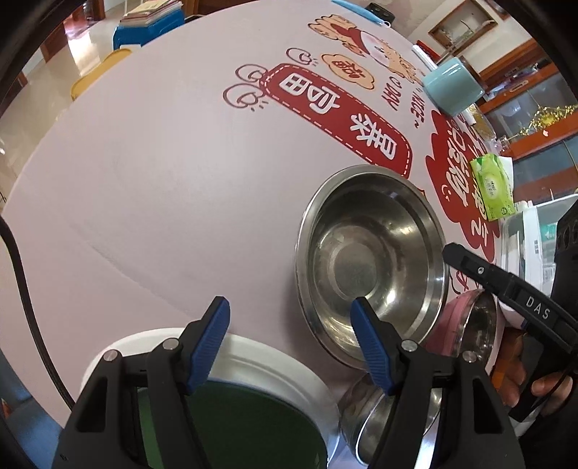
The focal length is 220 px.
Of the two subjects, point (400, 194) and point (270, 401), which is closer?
point (270, 401)

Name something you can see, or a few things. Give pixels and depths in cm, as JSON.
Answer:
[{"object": "pink-sided bowl", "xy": [466, 324], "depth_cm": 14.6}, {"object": "white plate", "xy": [282, 364], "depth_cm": 13.8}]

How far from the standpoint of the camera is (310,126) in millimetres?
202

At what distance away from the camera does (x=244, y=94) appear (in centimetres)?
18.5

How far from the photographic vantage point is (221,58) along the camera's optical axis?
0.186m

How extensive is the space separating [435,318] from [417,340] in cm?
2.8

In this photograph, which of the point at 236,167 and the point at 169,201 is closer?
the point at 169,201

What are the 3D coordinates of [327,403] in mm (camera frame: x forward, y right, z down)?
(142, 31, 126)

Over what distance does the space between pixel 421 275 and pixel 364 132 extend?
0.171 meters

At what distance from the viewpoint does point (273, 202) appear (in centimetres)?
17.6

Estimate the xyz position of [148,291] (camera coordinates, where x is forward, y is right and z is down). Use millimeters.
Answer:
(136, -101, 34)

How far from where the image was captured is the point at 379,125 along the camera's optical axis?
23.9 cm

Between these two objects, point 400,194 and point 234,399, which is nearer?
point 234,399

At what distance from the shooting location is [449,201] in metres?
0.263

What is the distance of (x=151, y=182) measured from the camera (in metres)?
0.148

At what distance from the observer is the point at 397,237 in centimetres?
18.7

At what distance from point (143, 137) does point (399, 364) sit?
0.769ft

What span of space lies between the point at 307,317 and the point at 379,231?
11.2cm
